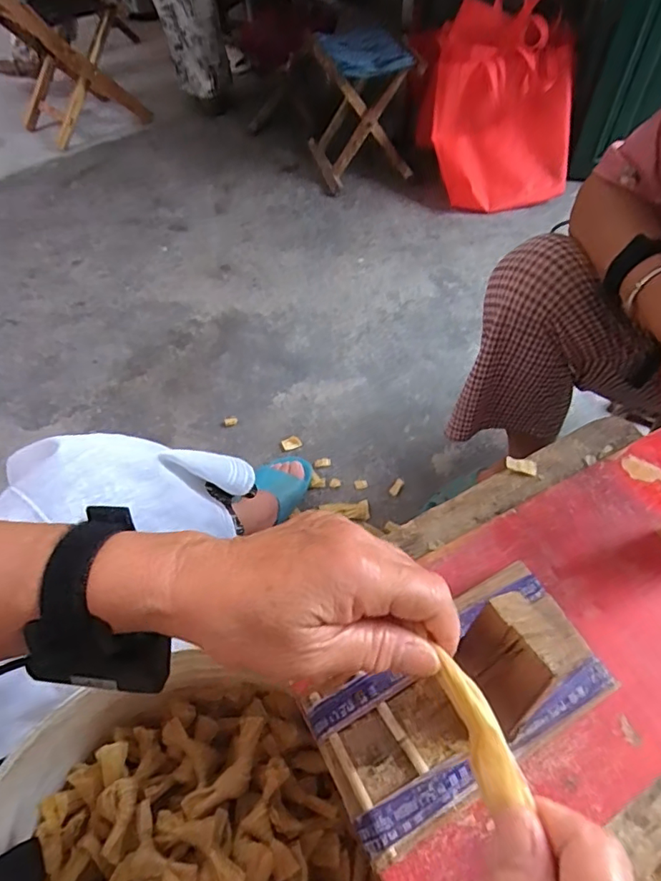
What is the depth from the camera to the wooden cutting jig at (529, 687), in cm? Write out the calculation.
Edge pixels: (338, 793), (575, 627)
Real size across the view ≈ 14.6 cm
Apparent size = √((575 - 338)² + (793 - 627)²) = 289 px
Focal length ≈ 540 px
Depth = focal length · real size / apparent size = 540 · 14.6 / 289 = 27.3 cm
